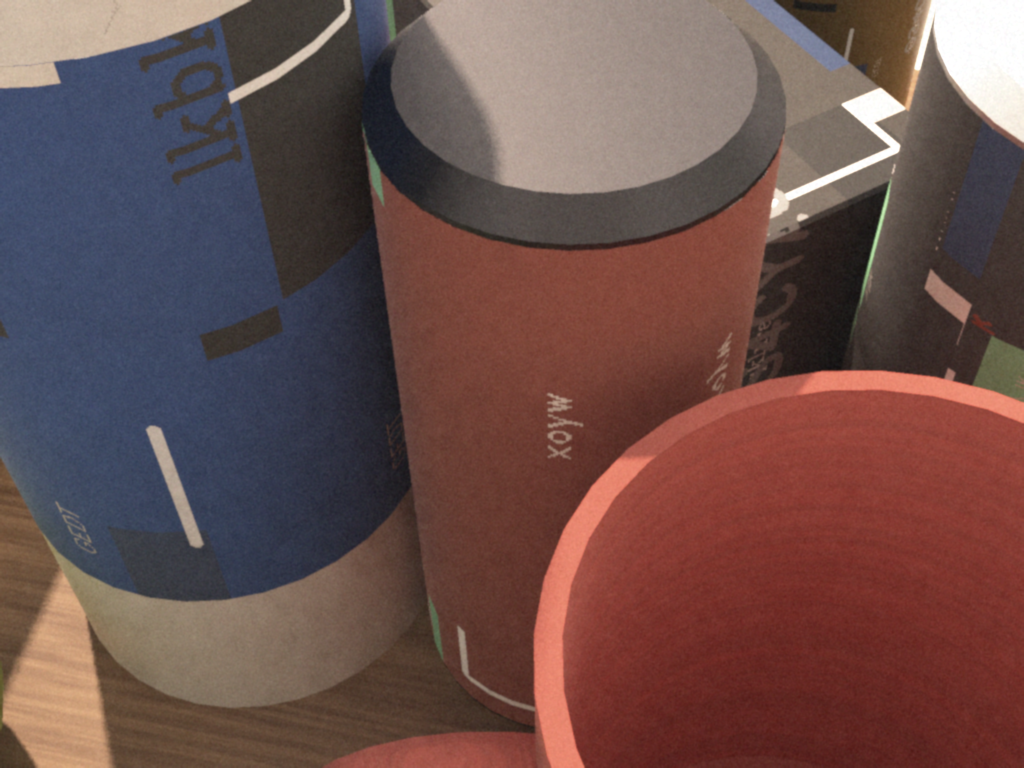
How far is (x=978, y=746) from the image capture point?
0.674 feet

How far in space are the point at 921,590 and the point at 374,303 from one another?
0.295ft

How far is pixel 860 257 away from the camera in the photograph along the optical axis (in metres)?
0.254

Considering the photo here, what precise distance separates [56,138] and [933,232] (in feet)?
0.416

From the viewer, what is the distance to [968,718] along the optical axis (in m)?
0.203

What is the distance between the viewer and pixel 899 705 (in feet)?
0.703

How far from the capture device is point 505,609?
0.709ft

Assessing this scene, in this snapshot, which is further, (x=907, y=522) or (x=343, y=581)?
(x=343, y=581)

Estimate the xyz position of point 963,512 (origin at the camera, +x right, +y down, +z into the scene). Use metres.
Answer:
(0.059, 0.017, 0.174)

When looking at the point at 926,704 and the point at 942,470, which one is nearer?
the point at 942,470

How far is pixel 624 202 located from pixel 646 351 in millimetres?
24

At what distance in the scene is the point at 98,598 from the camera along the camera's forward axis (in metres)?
0.235

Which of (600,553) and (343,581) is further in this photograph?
(343,581)

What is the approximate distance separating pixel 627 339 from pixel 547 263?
0.017 metres

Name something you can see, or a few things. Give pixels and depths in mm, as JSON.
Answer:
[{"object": "can", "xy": [556, 273], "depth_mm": 153}]

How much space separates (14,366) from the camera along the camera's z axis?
0.594 ft

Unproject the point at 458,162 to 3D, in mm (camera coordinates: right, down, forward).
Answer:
(-6, -26, 153)

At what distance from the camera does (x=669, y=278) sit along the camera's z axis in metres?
0.157
